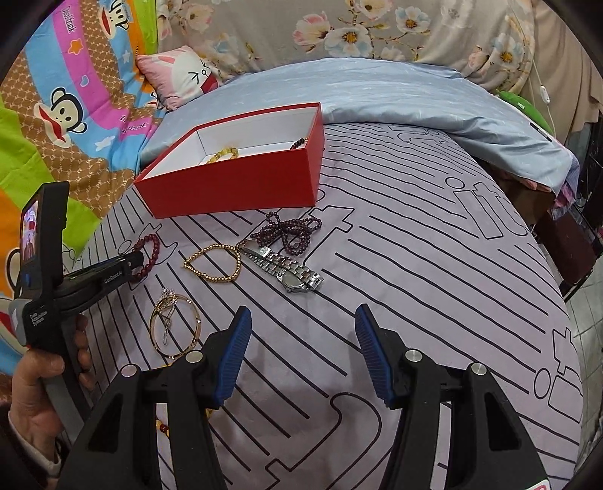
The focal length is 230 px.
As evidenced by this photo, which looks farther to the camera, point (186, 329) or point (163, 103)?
point (163, 103)

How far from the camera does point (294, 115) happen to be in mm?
323

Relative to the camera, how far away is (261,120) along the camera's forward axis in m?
0.33

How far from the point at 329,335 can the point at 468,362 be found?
104mm

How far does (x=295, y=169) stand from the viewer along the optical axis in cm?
20.6

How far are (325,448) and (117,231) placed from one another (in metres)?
0.39

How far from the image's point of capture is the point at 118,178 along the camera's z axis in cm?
41.4

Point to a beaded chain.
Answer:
[215,264]

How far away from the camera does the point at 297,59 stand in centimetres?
84.8

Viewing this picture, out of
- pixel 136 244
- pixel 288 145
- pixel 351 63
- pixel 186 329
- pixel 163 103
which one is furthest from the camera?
pixel 351 63

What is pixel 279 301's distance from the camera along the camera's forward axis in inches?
7.00

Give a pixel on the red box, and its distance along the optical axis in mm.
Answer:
[234,189], 230 mm

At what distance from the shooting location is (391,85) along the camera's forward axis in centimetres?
50.5

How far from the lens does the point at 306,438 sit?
0.11 metres

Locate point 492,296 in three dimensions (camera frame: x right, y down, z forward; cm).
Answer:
(15.5, 3.5, 14.2)

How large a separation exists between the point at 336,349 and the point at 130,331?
0.638 feet

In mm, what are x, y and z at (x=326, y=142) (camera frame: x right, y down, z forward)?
(37, -174, 337)

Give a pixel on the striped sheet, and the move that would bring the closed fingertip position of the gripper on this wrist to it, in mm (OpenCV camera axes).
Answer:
(433, 283), offset (102, -13, 33)

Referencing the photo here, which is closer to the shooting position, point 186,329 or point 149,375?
point 149,375

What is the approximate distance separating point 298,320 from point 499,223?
230mm
